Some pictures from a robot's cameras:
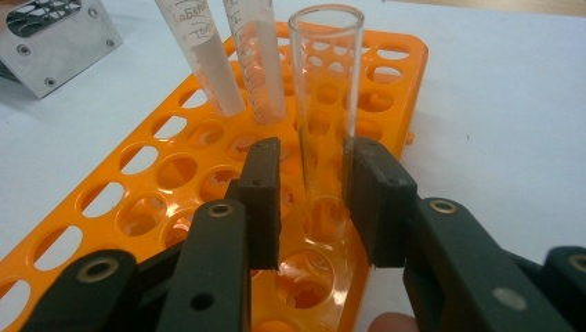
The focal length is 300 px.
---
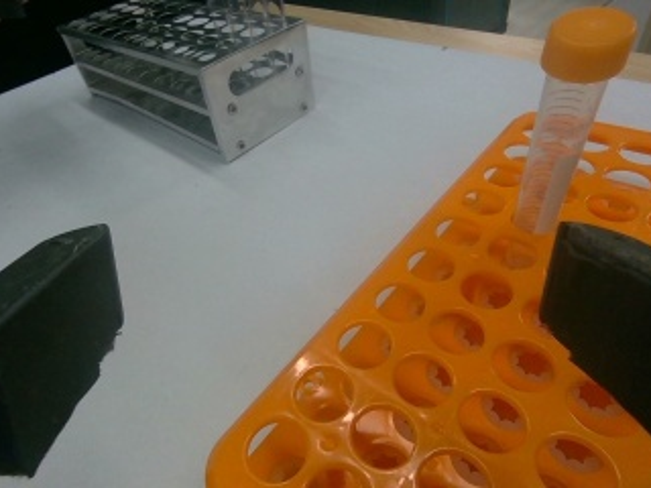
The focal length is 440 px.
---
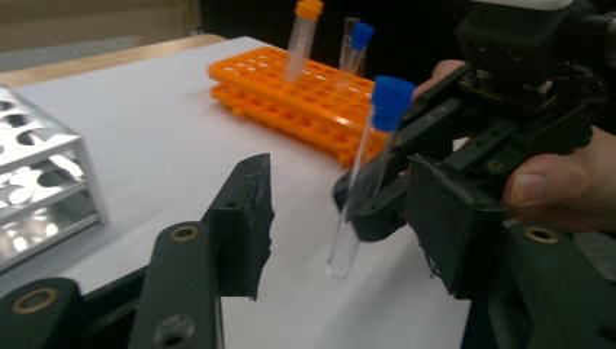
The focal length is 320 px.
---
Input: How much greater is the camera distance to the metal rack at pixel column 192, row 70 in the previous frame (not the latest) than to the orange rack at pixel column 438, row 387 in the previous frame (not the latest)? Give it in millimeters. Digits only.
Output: 149
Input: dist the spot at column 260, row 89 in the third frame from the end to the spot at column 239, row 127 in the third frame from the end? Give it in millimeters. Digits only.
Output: 24
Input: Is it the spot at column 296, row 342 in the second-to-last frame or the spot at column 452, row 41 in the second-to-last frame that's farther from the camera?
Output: spot at column 452, row 41 in the second-to-last frame
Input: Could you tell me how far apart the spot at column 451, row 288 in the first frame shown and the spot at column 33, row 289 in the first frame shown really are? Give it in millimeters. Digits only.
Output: 124
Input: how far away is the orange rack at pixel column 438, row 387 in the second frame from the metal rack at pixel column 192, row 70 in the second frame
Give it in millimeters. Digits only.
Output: 254
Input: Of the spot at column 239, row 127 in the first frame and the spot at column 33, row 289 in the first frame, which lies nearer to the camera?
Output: spot at column 33, row 289 in the first frame
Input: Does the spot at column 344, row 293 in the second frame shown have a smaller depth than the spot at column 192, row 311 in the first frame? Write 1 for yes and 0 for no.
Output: 0
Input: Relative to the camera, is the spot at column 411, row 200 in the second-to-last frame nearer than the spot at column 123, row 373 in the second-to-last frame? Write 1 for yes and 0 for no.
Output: 0
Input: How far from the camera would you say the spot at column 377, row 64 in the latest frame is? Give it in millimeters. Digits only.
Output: 1122
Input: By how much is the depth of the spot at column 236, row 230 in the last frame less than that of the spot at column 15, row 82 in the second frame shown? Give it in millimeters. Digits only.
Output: 476
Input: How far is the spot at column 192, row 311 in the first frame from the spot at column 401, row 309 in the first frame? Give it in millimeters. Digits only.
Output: 116
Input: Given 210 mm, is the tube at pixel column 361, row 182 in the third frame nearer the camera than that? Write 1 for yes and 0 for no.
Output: 1
